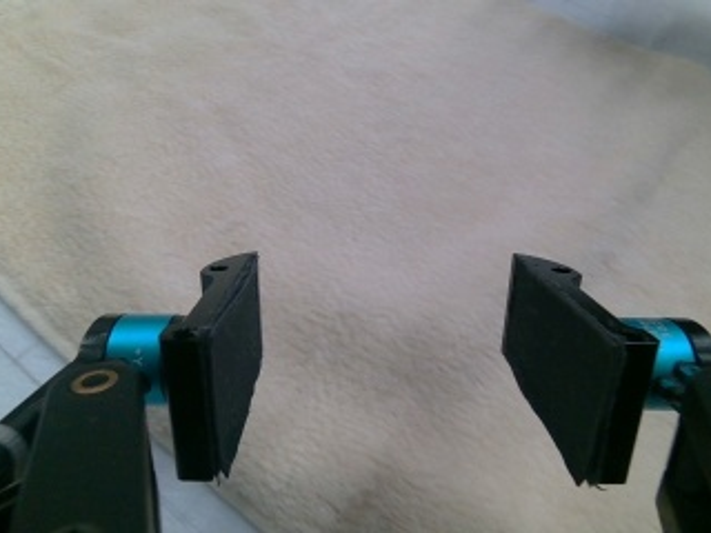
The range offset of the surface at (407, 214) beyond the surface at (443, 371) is 0.040 meters.
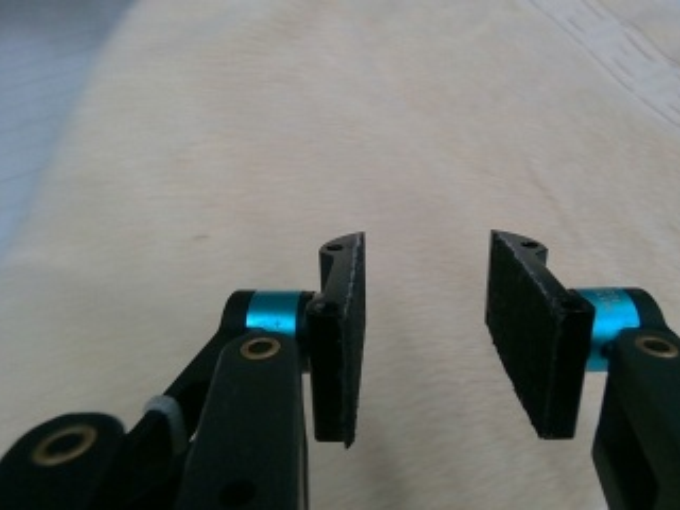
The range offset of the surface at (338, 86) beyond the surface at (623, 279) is 0.085 meters.
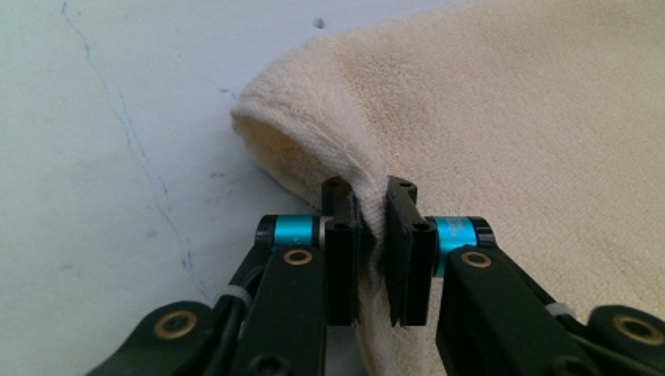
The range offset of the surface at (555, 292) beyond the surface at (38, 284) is 0.029 meters.
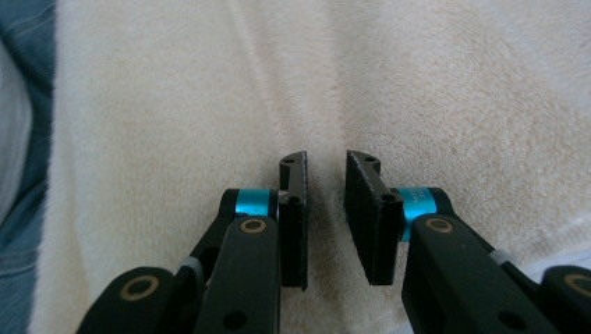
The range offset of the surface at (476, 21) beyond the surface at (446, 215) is 0.072 meters.
